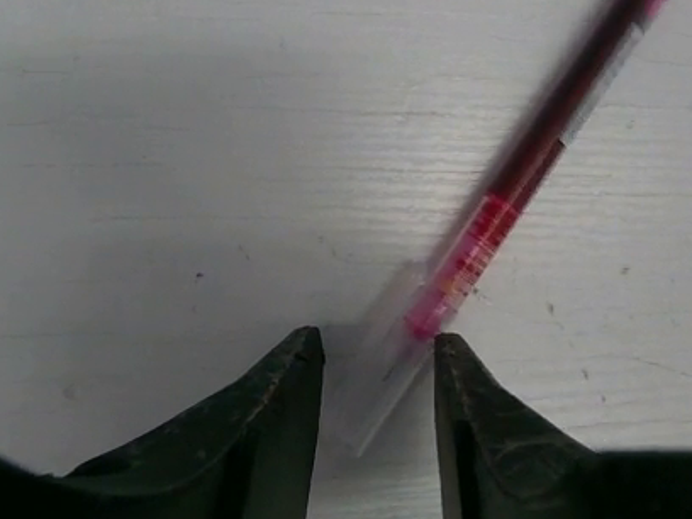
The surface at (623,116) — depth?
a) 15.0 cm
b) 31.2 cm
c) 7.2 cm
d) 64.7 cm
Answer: a
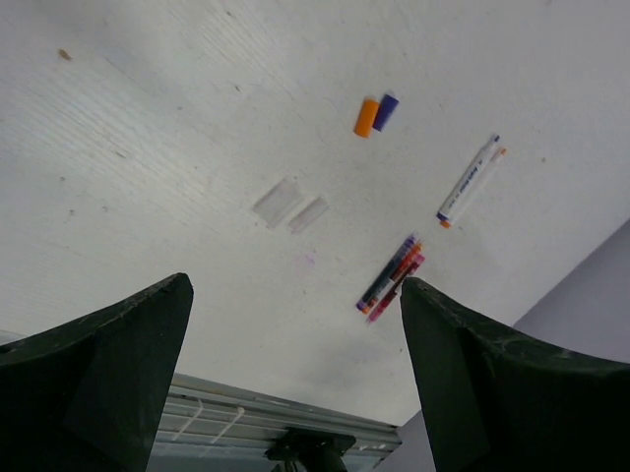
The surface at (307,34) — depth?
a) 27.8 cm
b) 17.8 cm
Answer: a
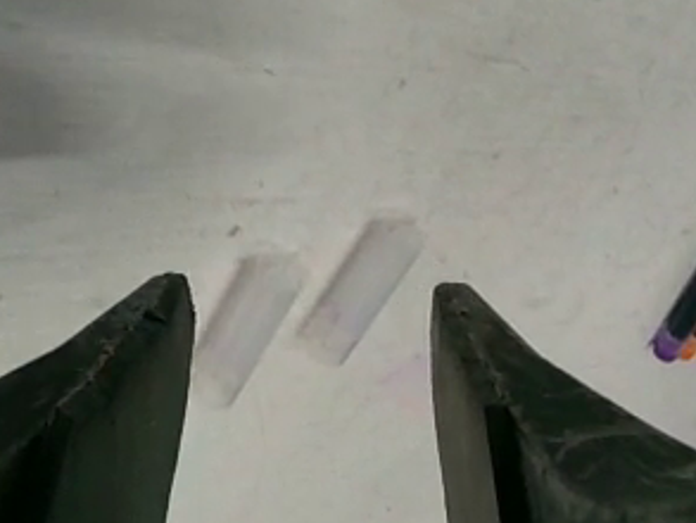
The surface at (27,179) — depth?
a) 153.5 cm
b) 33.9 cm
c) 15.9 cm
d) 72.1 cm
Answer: c
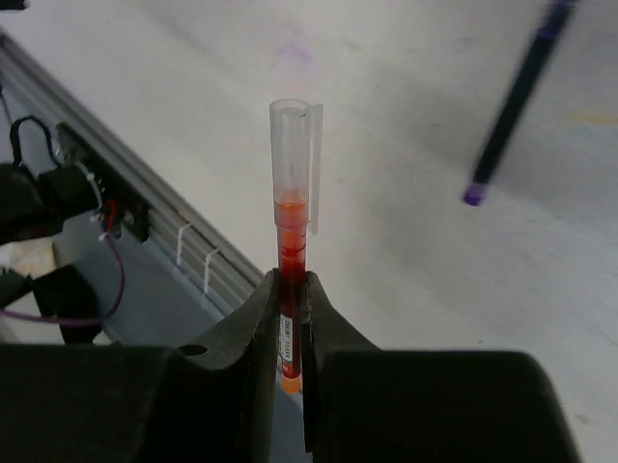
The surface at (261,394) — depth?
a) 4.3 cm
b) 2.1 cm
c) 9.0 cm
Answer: c
